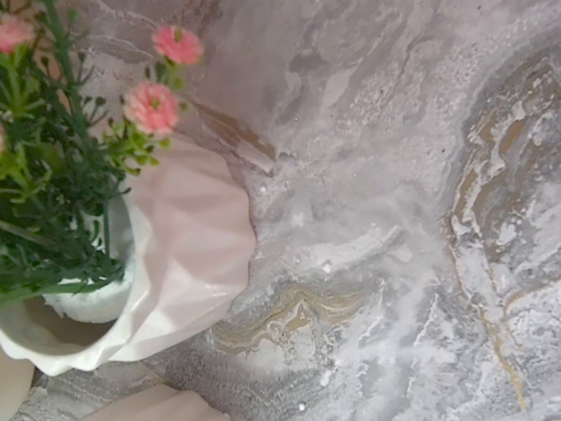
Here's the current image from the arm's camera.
Pixel (365, 257) from pixel (401, 407), distance? [cm]

6.4

Find the distance between pixel (1, 396) and the camera. [cm]

25.0

How far into the scene is pixel (365, 257), counting from the camera? [cm]

21.0

How far is pixel (1, 396) located from pixel (511, 223)? [cm]

25.9

What's the distance to pixel (300, 358) from the camera position? [cm]

22.1

How much distance separates the camera from pixel (138, 420)? [cm]

20.5

How far is pixel (300, 358) to pixel (138, 420)? [cm]

7.6

Please report the distance between the lens and pixel (511, 223). [cm]

18.9

